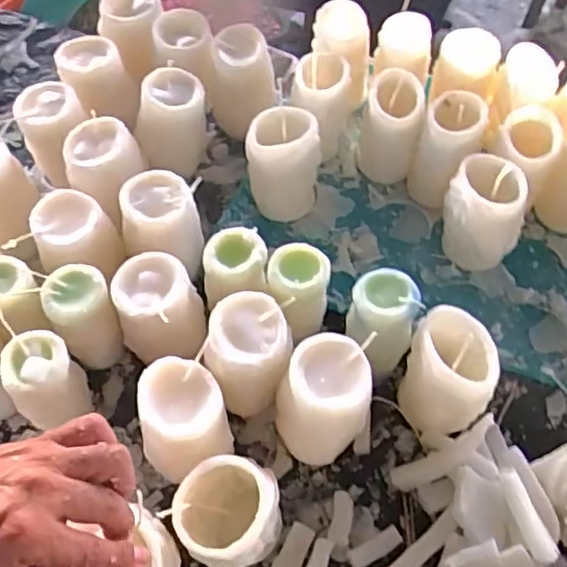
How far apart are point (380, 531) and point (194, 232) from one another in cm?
29.3

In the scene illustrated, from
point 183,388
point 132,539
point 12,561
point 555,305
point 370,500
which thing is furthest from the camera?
point 555,305

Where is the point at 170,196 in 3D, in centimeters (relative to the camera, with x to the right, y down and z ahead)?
(-10.0, -7.7, 53.6)

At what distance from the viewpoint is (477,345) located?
1.546 feet

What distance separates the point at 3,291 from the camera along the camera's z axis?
0.483m

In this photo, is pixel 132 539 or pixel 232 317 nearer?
pixel 132 539

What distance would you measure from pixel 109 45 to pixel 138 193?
18.8 centimetres

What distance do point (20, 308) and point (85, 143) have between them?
0.167m

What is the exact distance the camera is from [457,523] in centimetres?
46.4

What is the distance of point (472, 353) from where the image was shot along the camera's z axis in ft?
1.537

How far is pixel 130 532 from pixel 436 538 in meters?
0.232

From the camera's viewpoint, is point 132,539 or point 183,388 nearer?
point 132,539

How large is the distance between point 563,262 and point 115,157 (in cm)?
45.6

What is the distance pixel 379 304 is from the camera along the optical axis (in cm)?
48.6

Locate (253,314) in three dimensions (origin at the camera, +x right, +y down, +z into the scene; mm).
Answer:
(-23, 24, 471)

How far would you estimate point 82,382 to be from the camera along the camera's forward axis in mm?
500

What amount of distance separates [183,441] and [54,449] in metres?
0.095

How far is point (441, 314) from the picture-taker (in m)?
0.483

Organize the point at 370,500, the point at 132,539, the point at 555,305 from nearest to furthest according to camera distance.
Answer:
the point at 132,539 < the point at 370,500 < the point at 555,305

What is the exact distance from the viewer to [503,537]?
45.9 centimetres

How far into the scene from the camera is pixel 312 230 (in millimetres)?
638

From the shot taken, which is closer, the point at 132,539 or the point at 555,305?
the point at 132,539

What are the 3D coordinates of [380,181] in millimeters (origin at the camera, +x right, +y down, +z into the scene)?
(108, -114, 674)
